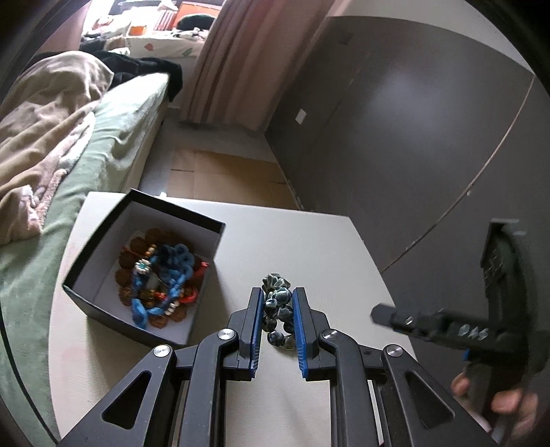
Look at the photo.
the surface at (345, 187)–the green sheet seen at (113, 134) distance = 84.2 centimetres
3D dist the surface at (190, 222) to the surface at (230, 371) = 15.2 centimetres
real distance the surface at (320, 137) to the surface at (357, 118) = 26.1 centimetres
the surface at (365, 230) depth from viewpoint = 75.7 centimetres
